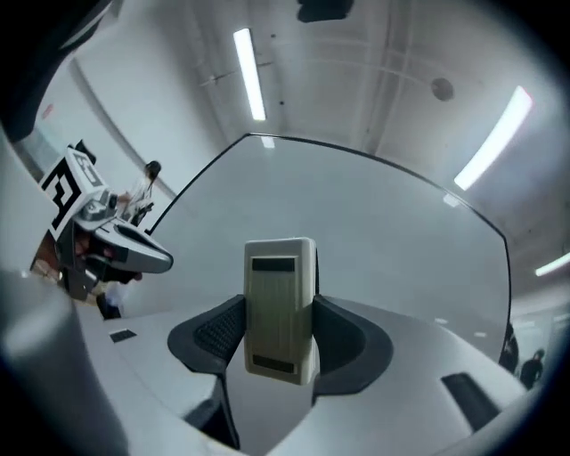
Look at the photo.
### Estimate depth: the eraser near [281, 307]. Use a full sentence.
The camera depth at the eraser near [281, 307] is 90 millimeters.

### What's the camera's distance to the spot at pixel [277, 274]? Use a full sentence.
Relative to the camera, the spot at pixel [277, 274] sits at a depth of 97 millimeters.

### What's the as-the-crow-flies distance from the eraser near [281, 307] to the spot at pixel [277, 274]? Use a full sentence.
The distance of the eraser near [281, 307] from the spot at pixel [277, 274] is about 25 millimeters.

